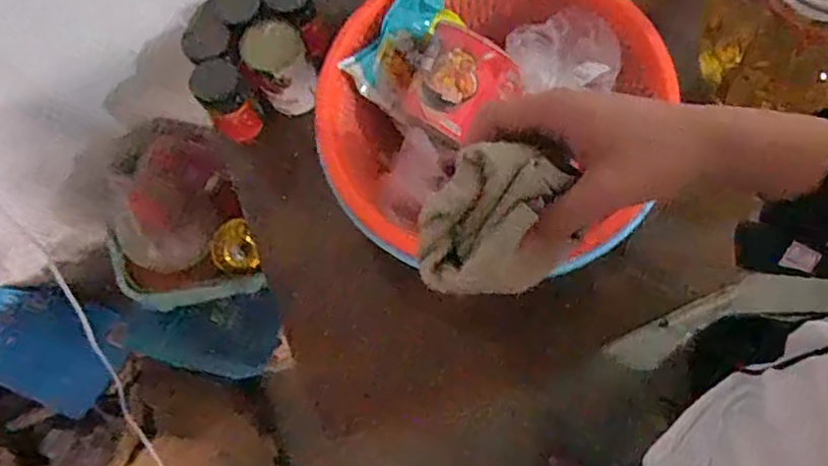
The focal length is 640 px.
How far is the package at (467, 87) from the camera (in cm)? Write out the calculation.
Opposite edges: (491, 41), (437, 133)
Real size ≈ 11.4 cm
Apparent size = sqrt((491 - 437)^2 + (133 - 41)^2) = 107 px
Distance = focal length * real size / apparent size = 640 * 11.4 / 107 = 68.2 cm
